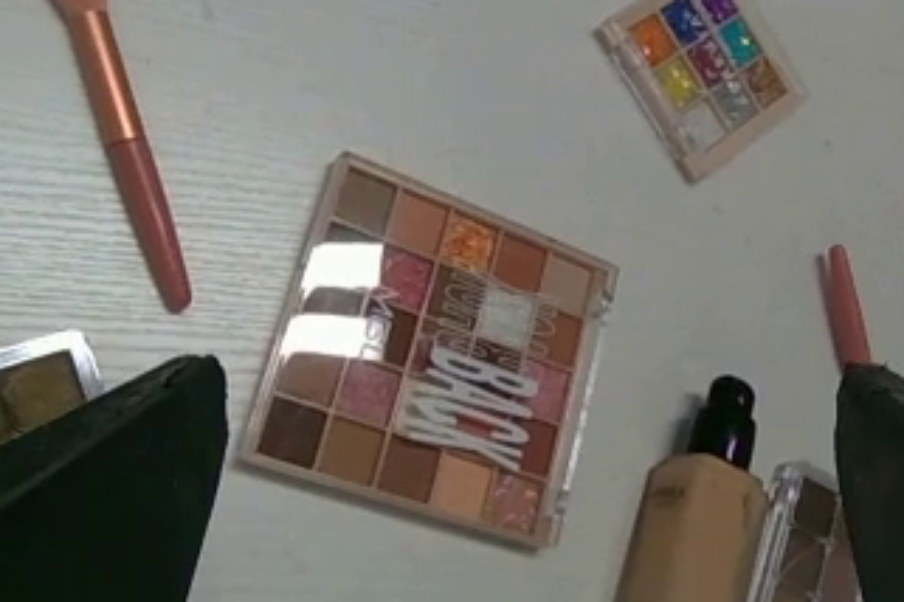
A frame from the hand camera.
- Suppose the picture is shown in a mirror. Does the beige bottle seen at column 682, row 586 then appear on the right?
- no
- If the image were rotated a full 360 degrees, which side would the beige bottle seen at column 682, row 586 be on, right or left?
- right
